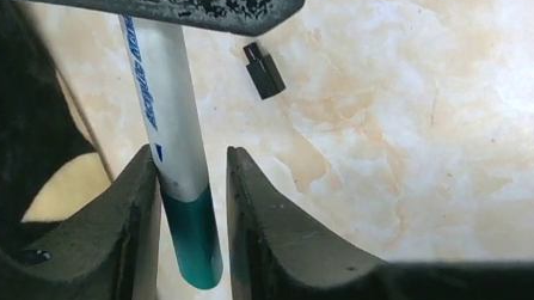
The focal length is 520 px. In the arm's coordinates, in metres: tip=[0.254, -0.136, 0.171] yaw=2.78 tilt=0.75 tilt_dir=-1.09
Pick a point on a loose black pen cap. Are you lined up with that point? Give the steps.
Loose black pen cap: at (262, 69)
Where the gripper would land if lowered straight down: (369, 36)
Error right in the image ≈ -0.054 m
Error up in the image ≈ -0.026 m
Image right, in the arm's axes = (cos(yaw), sin(yaw)) = (cos(2.78), sin(2.78)) = (-0.935, 0.354)
Image up, in the arm's axes = (-sin(yaw), cos(yaw)) = (-0.354, -0.935)
Move = error right · image right + error up · image up = -0.054 · (-0.935, 0.354) + (-0.026) · (-0.354, -0.935) = (0.060, 0.005) m
Target = tip + move = (0.254, -0.136) + (0.060, 0.005) = (0.314, -0.131) m
Length of the move = √(0.060² + 0.005²) = 0.060 m
Lined up (within 0.02 m)? 0.060 ≥ 0.02, so no
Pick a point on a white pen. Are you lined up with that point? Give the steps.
White pen: at (166, 97)
Where the gripper would land if lowered straight down: (369, 36)
Error right in the image ≈ 0.010 m (measured in the arm's xy plane; from this camera angle, the point appears left of the landing spot)
Error up in the image ≈ 0.031 m (measured in the arm's xy plane; from this camera angle, the point appears below the landing spot)
Image right, in the arm's axes = (cos(yaw), sin(yaw)) = (cos(2.78), sin(2.78)) = (-0.935, 0.354)
Image up, in the arm's axes = (-sin(yaw), cos(yaw)) = (-0.354, -0.935)
Move = error right · image right + error up · image up = 0.010 · (-0.935, 0.354) + 0.031 · (-0.354, -0.935) = (-0.020, -0.025) m
Target = tip + move = (0.254, -0.136) + (-0.020, -0.025) = (0.234, -0.161) m
Length of the move = √((-0.020)² + (-0.025)²) = 0.032 m
Lined up (within 0.02 m)? 0.032 ≥ 0.02, so no
